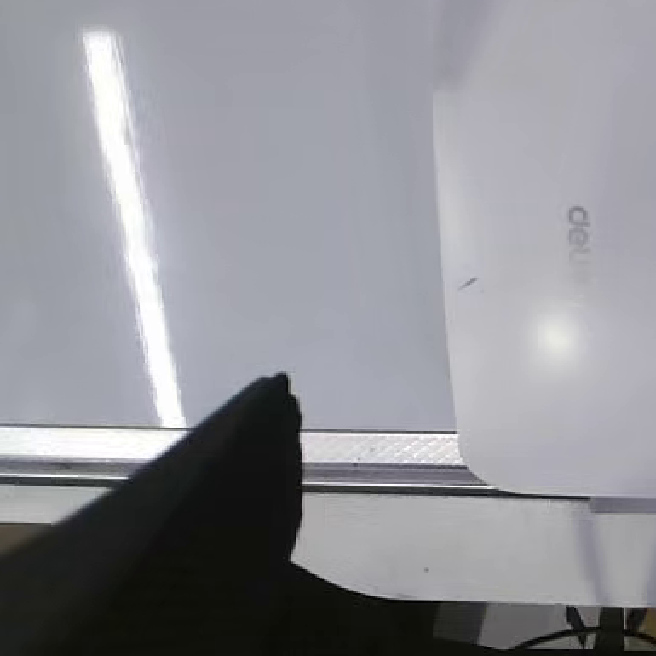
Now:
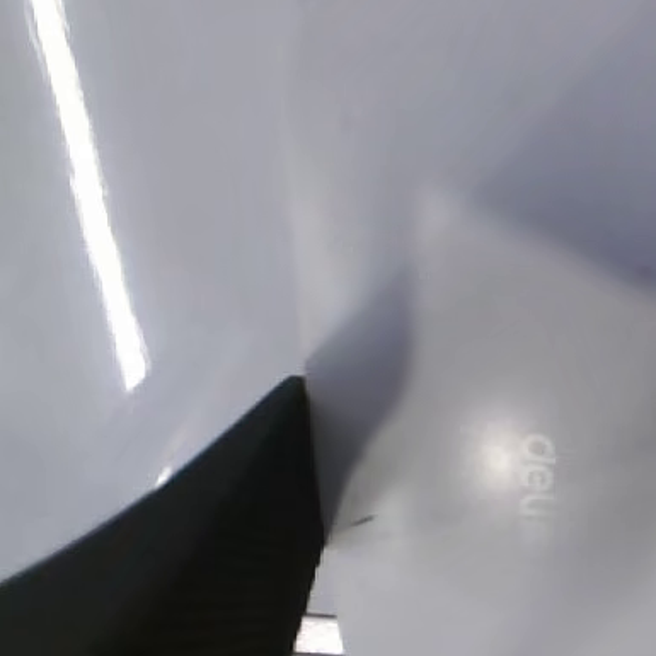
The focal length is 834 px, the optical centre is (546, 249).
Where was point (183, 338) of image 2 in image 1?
[339, 215]
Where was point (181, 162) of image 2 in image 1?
[347, 87]
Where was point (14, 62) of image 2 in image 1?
[248, 24]
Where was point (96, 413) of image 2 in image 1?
[274, 276]
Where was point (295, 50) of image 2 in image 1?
out of view
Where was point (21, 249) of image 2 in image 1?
[238, 153]
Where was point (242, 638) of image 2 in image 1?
on the gripper
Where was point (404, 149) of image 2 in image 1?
[498, 33]
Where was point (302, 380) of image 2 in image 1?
on the gripper
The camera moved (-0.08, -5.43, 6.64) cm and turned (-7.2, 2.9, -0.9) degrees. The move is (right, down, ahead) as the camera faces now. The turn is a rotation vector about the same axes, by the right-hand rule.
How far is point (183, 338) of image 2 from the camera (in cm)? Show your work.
In image 1: (339, 215)
Lens distortion: small
Without the rotation = (339, 215) rotated by (7.2, -2.9, 0.9) degrees = (292, 104)
Shift in y = 104 - 338 = -234 px
Pixels from centre = 104 - 249 = -145 px
Depth = (focal length * move down - pixels from centre * move ahead) / shift = (834 * (-5.43) - (-145) * 6.64) / (-234) = (-4528.62 - (-962.8)) / (-234) = -3565.82 / (-234) = 15.2 cm
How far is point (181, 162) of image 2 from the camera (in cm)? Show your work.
In image 1: (347, 87)
Lens distortion: small
Without the rotation = (347, 87) rotated by (7.2, -2.9, 0.9) degrees = (298, -32)
Shift in y = -32 - 162 = -194 px
Pixels from centre = -32 - 249 = -281 px
Depth = (focal length * move down - pixels from centre * move ahead) / shift = (834 * (-5.43) - (-281) * 6.64) / (-194) = (-4528.62 - (-1865.84)) / (-194) = -2662.78 / (-194) = 13.7 cm
